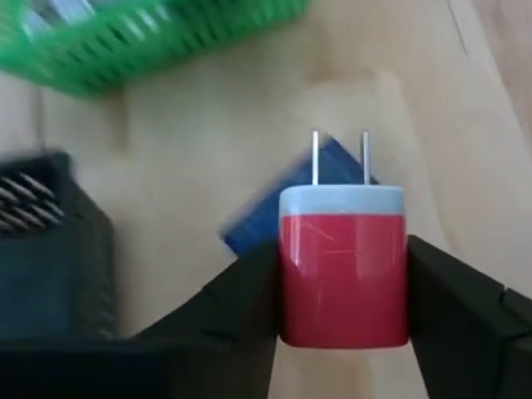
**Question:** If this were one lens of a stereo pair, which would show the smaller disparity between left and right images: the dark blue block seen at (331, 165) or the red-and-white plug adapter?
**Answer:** The dark blue block

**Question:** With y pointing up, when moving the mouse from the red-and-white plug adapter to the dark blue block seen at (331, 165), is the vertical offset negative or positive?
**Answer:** Positive

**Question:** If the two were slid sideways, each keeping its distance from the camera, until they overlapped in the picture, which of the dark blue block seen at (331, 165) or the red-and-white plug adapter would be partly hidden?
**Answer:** The dark blue block

